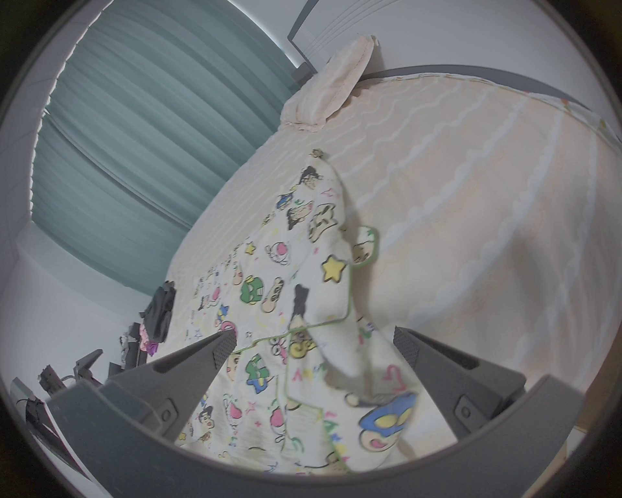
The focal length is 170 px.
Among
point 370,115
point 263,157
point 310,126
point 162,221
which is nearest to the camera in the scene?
point 370,115

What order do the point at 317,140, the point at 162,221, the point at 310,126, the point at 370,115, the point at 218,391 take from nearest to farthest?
the point at 218,391
the point at 370,115
the point at 317,140
the point at 310,126
the point at 162,221

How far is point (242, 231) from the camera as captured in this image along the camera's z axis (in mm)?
426

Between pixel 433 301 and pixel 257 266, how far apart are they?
0.252 meters

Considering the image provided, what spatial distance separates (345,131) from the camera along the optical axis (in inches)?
13.88

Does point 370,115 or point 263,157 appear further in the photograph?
point 263,157

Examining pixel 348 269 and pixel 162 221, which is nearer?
pixel 348 269

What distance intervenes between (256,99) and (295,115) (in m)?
0.853

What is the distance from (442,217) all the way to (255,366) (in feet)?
0.922

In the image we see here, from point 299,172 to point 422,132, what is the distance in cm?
27.5

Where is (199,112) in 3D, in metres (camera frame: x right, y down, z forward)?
(-0.865, -1.062, 0.910)

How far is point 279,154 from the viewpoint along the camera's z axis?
0.586 metres

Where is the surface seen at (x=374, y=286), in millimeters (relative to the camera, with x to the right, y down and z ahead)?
(62, 36, 153)

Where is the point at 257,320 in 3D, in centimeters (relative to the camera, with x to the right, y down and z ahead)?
(-7.5, 10.0, 22.1)

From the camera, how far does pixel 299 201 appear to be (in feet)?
0.936

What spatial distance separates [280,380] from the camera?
154 millimetres

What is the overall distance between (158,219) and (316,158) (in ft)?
5.931

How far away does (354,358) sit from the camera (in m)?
0.113

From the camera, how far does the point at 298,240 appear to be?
0.240 m

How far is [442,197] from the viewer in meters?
0.147

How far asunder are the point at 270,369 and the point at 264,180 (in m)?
0.525

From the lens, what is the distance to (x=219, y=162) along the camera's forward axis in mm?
1232

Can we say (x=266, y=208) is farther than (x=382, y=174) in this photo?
Yes
